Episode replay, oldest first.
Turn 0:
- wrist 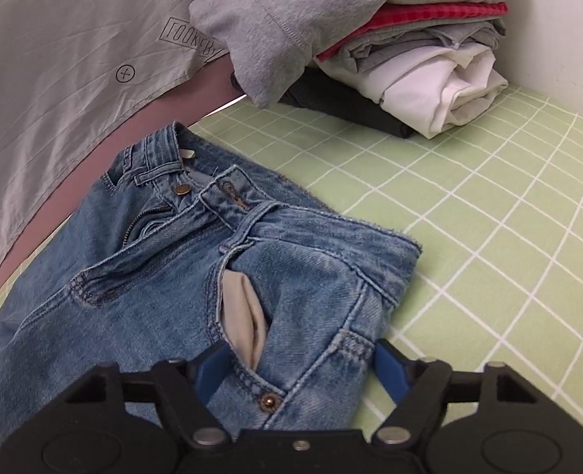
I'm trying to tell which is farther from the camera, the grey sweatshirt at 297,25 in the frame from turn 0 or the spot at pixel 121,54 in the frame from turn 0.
The spot at pixel 121,54 in the frame from turn 0.
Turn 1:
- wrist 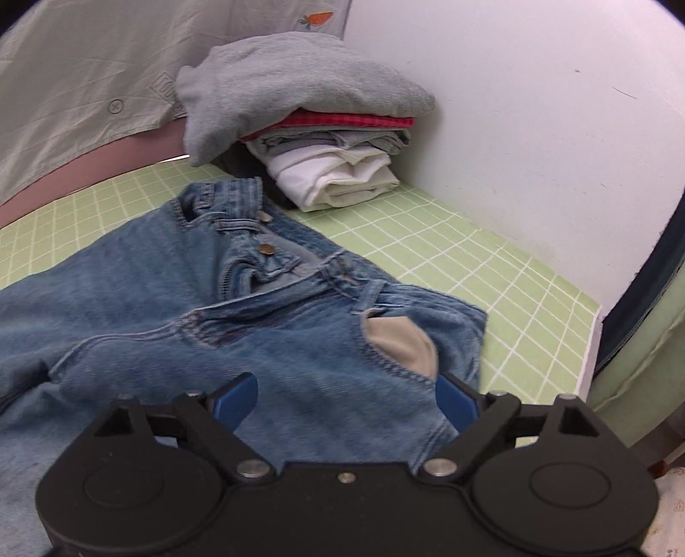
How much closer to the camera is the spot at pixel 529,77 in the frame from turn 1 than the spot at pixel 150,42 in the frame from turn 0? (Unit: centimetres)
5.3 cm.
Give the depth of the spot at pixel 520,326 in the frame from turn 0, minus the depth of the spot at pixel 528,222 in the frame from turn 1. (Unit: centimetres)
-27.2 cm.
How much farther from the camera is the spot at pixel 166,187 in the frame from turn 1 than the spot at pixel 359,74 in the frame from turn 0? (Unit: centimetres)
14.4 cm.
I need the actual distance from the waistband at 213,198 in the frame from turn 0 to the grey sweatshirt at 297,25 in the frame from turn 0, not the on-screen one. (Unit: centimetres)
14.6 cm.
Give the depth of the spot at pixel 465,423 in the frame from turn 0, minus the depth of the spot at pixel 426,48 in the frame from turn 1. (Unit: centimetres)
-32.5 cm.
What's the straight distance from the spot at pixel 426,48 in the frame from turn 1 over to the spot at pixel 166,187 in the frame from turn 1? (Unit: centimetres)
45.4 cm.
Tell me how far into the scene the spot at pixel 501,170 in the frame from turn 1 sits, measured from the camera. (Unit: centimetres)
40.2 cm.
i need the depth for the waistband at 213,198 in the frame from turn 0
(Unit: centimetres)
22.4 cm.
